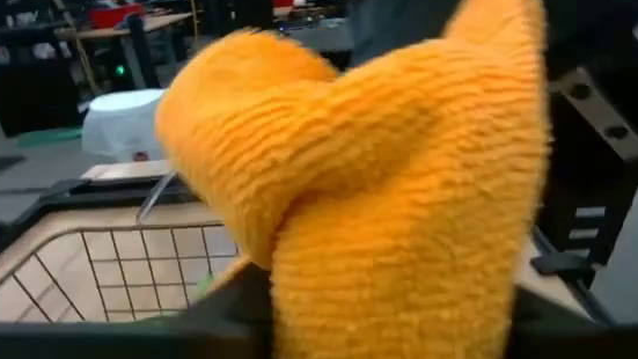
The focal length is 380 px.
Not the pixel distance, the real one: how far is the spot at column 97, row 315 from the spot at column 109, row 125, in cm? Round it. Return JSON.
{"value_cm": 213}
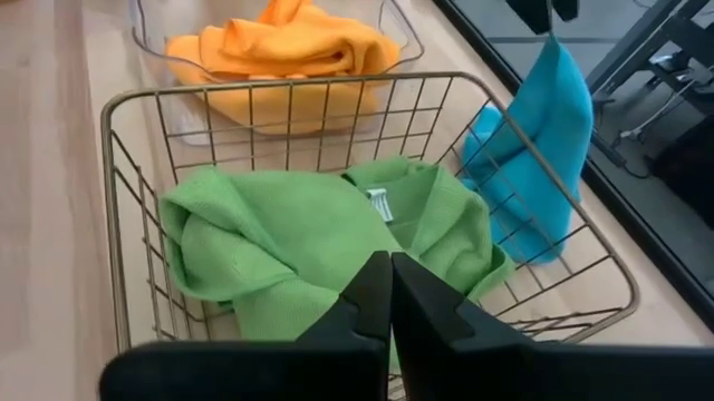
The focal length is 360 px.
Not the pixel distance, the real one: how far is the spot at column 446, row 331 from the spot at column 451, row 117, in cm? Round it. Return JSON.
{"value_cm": 45}
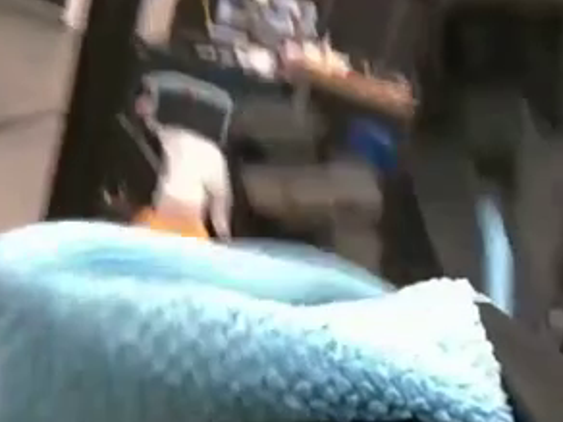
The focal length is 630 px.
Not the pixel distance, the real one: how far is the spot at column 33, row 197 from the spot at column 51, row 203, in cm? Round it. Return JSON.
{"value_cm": 250}
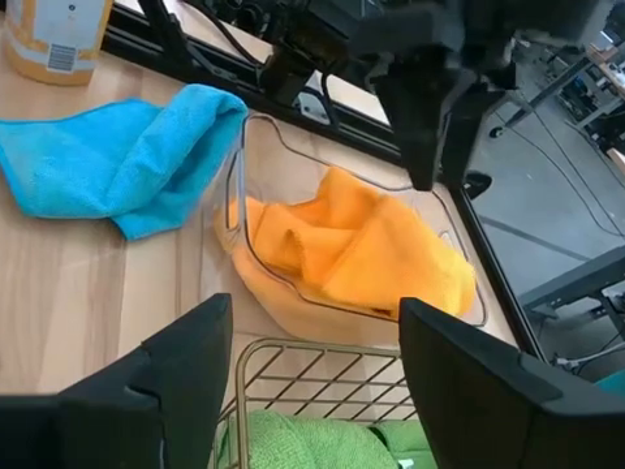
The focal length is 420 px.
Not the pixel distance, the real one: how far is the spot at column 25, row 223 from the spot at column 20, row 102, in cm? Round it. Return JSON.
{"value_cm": 13}
